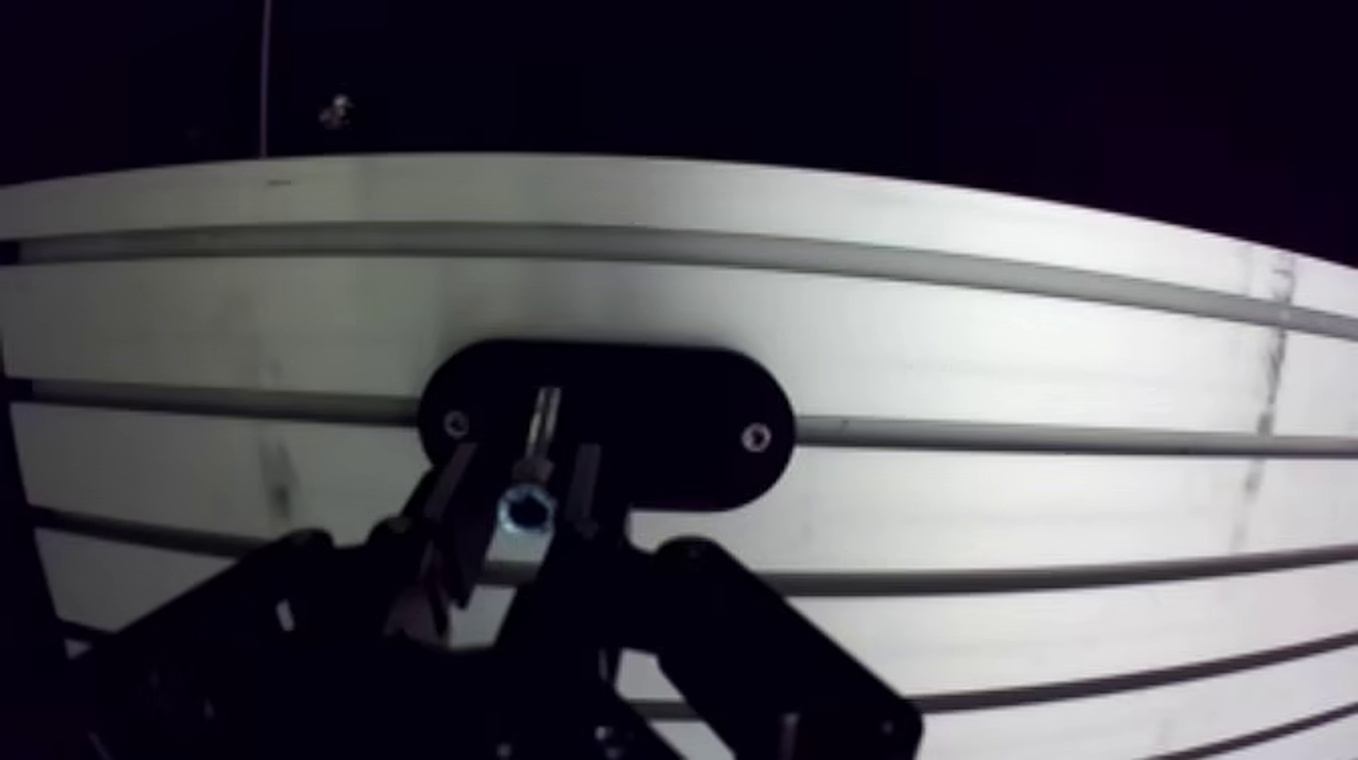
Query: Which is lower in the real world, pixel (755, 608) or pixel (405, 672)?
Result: Pixel (755, 608).
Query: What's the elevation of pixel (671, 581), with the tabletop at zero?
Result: 10.0 centimeters.
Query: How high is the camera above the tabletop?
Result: 21.1 centimeters.
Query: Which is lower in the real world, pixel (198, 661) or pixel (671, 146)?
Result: Pixel (671, 146).
